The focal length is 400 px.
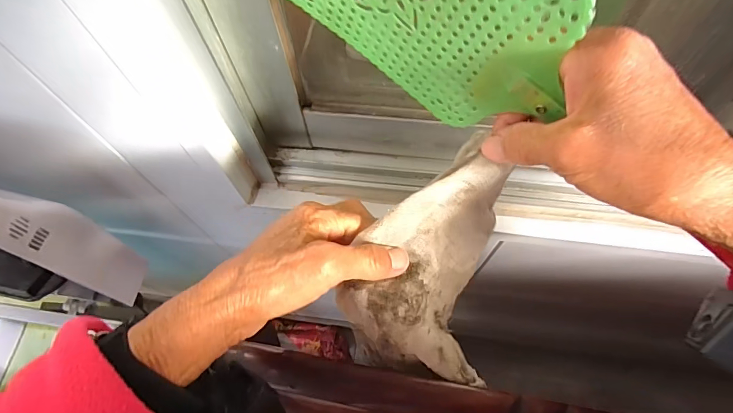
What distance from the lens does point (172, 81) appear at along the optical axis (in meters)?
0.303

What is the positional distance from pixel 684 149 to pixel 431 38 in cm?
12.8

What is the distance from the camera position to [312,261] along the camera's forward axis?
0.207m

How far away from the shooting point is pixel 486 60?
0.206 metres

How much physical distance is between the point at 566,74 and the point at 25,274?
55.6 centimetres

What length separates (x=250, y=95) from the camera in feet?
1.249

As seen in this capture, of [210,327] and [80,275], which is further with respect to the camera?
[80,275]

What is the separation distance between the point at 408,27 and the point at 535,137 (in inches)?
3.60

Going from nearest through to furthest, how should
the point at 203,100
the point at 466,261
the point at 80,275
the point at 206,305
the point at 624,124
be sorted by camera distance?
the point at 624,124 < the point at 206,305 < the point at 466,261 < the point at 203,100 < the point at 80,275

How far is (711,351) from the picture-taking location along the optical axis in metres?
0.155

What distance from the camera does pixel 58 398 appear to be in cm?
16.7

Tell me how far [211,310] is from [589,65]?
204 mm

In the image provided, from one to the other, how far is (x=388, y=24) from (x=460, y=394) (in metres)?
0.230

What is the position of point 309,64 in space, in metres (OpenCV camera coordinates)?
(-0.071, -0.176, 0.489)

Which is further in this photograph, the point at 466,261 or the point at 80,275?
the point at 80,275

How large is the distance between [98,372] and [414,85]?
0.227 m

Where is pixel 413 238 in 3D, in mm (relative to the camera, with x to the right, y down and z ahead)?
(30, 20, 251)

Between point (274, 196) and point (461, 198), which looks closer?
point (461, 198)

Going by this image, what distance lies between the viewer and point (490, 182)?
23.8 centimetres

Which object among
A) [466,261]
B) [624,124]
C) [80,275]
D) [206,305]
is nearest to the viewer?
[624,124]

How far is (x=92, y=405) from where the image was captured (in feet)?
0.555

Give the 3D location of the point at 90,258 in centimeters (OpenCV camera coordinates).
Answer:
(-29.2, 5.5, 42.0)

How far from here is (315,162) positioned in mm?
450
